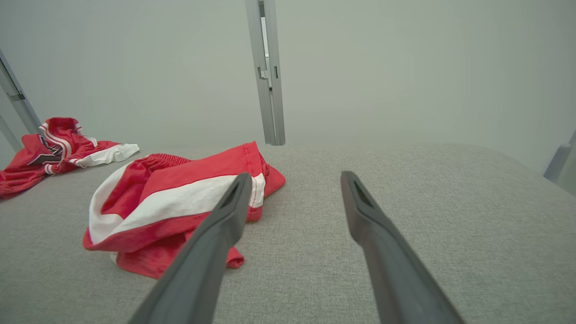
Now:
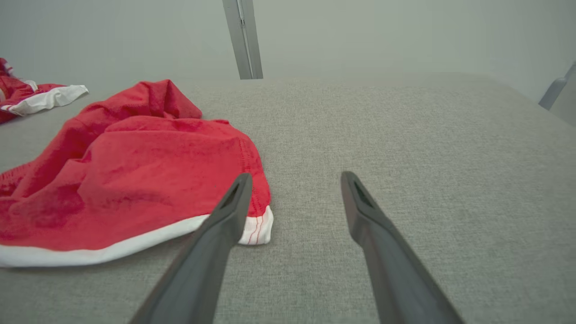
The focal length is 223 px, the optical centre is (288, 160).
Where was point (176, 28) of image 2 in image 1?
[215, 99]
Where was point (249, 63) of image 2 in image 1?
[274, 129]
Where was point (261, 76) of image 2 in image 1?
[283, 142]
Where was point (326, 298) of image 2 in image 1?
out of view
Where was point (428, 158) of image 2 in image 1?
[438, 224]
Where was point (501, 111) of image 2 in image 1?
[503, 182]
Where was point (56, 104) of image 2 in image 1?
[114, 160]
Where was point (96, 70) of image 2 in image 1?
[141, 129]
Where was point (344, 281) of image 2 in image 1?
out of view
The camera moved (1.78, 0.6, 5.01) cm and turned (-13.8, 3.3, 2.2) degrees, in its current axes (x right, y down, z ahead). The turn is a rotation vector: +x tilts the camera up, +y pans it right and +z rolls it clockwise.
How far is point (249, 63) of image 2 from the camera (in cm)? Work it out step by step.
Same point in image 1: (274, 129)
Lens distortion: small
With the camera's turn undone = (274, 129) rotated by (13.8, -3.3, -2.2) degrees = (257, 72)
Disparity in y = 72 - 63 = 9 px, too small to triangulate
Depth by eye ≈ 68.7 cm
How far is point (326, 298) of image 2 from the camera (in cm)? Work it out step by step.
Same point in image 1: out of view, so can't triangulate
Depth by eye ≈ 14.6 cm
